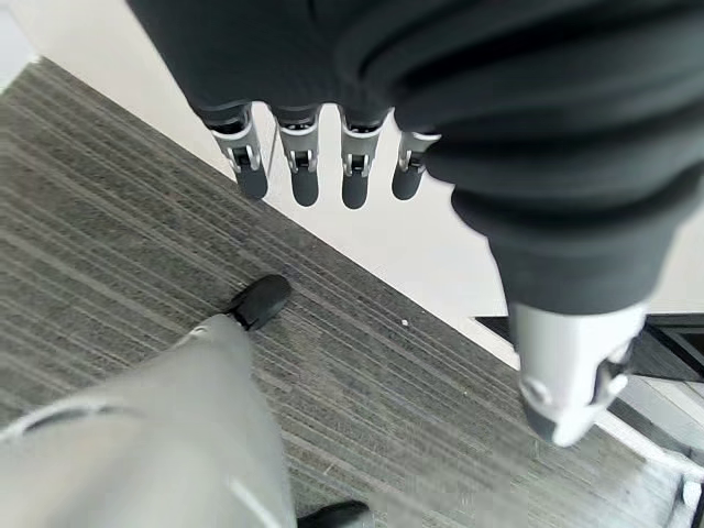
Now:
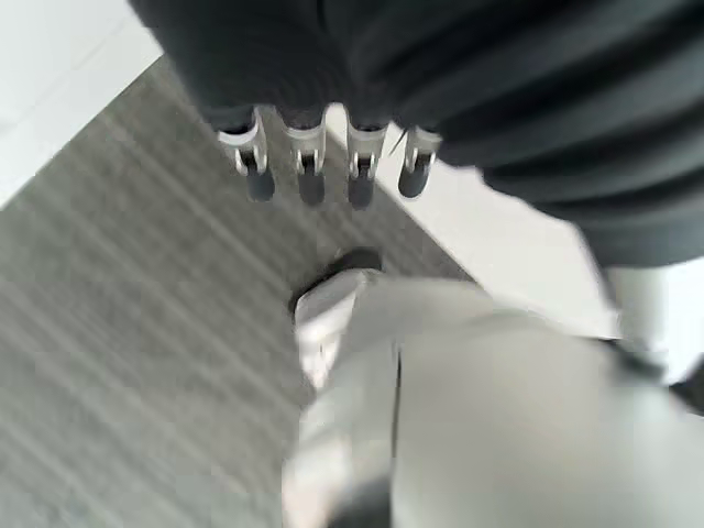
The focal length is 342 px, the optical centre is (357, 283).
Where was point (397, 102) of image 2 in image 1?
on the gripper
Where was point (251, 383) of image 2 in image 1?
hidden
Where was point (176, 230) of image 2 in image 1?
[23, 323]
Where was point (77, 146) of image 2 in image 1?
out of view
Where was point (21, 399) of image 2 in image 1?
out of view
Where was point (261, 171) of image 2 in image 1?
on the gripper
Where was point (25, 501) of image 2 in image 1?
out of view
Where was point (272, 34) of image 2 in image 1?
on the gripper
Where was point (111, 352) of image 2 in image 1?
out of view
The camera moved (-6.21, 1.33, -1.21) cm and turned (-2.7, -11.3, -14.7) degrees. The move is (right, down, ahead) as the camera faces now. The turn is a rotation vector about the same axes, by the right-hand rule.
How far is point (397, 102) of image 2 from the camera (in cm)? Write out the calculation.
Same point in image 1: it moves with the camera, so can't triangulate
Depth ~ 6.6 cm
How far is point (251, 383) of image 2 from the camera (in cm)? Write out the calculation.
Same point in image 1: hidden, so can't triangulate
Depth ~ 60.0 cm
